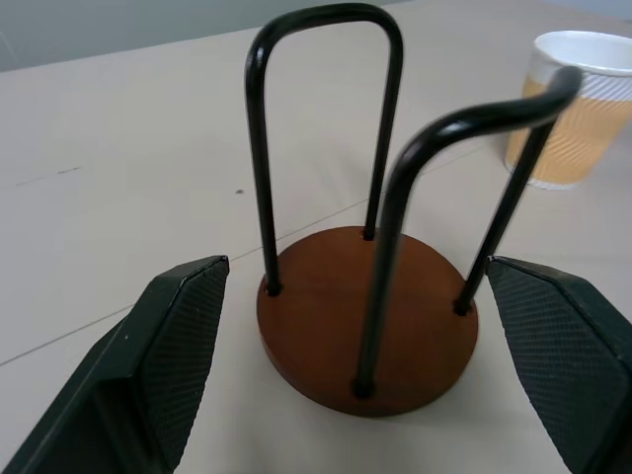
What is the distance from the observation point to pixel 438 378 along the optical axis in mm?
159

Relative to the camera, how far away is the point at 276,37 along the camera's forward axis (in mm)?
113

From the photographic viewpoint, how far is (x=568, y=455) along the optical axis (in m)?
0.070

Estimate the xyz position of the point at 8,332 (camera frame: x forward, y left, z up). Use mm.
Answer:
(200, 161, -49)

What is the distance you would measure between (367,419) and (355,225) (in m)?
0.112

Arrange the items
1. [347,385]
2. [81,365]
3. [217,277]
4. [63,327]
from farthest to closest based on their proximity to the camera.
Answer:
[63,327]
[347,385]
[217,277]
[81,365]

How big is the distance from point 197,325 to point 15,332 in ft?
0.591

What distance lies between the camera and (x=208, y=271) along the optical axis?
0.294 ft

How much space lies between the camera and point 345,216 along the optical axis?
0.846 feet

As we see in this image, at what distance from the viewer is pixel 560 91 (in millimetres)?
86

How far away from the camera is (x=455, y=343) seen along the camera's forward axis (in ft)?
0.564

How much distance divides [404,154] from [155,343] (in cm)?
6.2

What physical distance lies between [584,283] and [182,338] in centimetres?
7.9

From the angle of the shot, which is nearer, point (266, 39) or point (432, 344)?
point (266, 39)

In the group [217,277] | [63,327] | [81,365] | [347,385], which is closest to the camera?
[81,365]

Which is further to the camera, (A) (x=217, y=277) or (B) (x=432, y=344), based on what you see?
(B) (x=432, y=344)

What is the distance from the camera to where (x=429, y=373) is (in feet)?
0.528

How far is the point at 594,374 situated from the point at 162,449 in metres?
0.074

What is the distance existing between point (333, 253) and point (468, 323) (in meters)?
0.079

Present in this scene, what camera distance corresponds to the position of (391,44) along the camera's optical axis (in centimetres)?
14.3

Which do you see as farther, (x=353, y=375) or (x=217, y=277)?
(x=353, y=375)

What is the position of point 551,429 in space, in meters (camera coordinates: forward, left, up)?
(0.075, -0.046, -0.037)

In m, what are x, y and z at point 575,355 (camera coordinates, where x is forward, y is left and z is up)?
(0.069, -0.047, -0.021)
